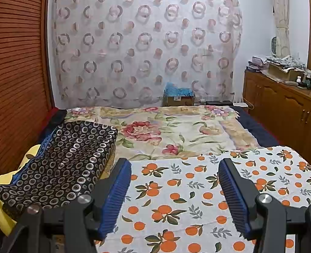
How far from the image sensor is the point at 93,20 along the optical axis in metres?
1.733

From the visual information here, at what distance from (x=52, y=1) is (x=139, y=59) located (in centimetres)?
132.2

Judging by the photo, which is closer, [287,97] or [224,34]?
[287,97]

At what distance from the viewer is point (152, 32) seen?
73.31 inches

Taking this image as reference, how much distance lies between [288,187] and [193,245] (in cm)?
27.9

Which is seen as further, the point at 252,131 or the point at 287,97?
the point at 287,97

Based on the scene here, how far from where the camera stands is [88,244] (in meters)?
0.054

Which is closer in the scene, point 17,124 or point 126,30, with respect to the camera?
point 17,124

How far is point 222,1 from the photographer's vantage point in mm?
1705

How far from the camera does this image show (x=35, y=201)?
244 mm

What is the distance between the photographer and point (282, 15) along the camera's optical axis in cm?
148.8

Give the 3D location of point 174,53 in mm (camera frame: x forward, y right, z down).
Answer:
(1984, 200, -824)

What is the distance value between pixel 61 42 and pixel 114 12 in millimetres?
699

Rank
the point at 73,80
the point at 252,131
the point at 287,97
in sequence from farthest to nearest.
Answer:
the point at 73,80, the point at 287,97, the point at 252,131

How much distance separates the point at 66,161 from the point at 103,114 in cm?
106.6

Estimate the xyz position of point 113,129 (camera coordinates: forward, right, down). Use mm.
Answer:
(468, -107, 9)

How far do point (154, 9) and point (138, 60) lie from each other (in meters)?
0.614

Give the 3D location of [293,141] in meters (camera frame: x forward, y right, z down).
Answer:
(1.355, 1.242, 0.158)

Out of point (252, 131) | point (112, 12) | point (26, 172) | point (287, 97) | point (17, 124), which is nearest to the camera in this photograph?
point (26, 172)

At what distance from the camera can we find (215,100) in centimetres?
221.2

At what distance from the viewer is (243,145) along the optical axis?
39.40 inches

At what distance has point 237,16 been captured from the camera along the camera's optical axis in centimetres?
178.5

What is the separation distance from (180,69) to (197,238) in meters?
1.985
